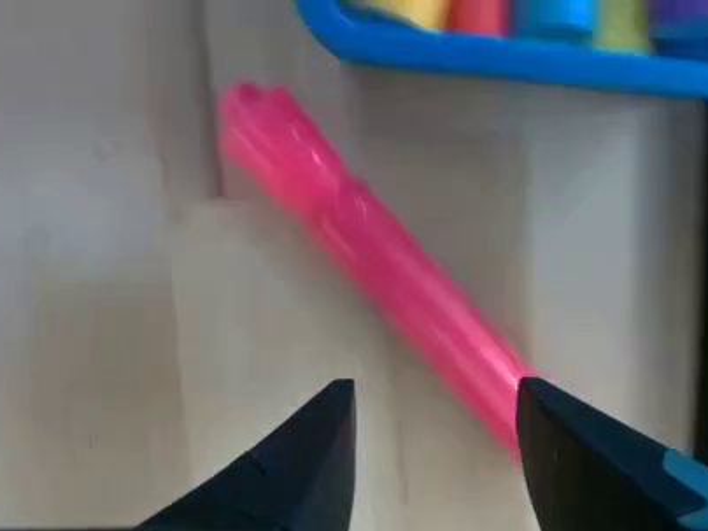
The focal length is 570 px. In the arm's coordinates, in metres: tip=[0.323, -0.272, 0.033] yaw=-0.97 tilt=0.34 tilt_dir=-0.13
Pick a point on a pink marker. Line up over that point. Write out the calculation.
Pink marker: pixel (274, 141)
Going straight down, the gripper lands at: (386, 357)
Error right in the image ≈ -0.031 m
Error up in the image ≈ 0.056 m
Image right, in the arm's axes = (cos(yaw), sin(yaw)) = (cos(-0.97), sin(-0.97)) = (0.565, -0.825)
Image up, in the arm's axes = (-sin(yaw), cos(yaw)) = (0.825, 0.565)
Move = error right × image right + error up × image up = -0.031 × (0.565, -0.825) + 0.056 × (0.825, 0.565) = (0.029, 0.057) m
New position = tip + move = (0.323, -0.272) + (0.029, 0.057) = (0.352, -0.215) m
Length of the move = √(0.029² + 0.057²) = 0.064 m
Lined up to begin with (within 0.02 m)? 0.064 ≥ 0.02, so no
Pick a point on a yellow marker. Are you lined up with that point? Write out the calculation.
Yellow marker: pixel (631, 32)
Going straight down, the gripper lands at: (386, 357)
Error right in the image ≈ 0.052 m
Error up in the image ≈ 0.082 m
Image right, in the arm's axes = (cos(yaw), sin(yaw)) = (cos(-0.97), sin(-0.97)) = (0.565, -0.825)
Image up, in the arm's axes = (-sin(yaw), cos(yaw)) = (0.825, 0.565)
Move = error right × image right + error up × image up = 0.052 × (0.565, -0.825) + 0.082 × (0.825, 0.565) = (0.097, 0.003) m
New position = tip + move = (0.323, -0.272) + (0.097, 0.003) = (0.420, -0.269) m
Length of the move = √(0.097² + 0.003²) = 0.097 m
Lined up (within 0.02 m)? 0.097 ≥ 0.02, so no
